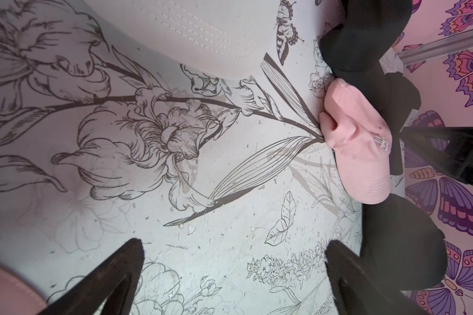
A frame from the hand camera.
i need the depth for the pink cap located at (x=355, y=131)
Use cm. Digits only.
27.2
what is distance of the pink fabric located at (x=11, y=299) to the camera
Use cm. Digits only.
10.0
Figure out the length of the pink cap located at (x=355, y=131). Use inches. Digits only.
8.2
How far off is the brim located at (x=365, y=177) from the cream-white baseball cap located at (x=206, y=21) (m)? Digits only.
0.312
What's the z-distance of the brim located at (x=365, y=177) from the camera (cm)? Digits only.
30.2
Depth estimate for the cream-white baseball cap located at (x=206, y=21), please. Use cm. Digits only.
14.4
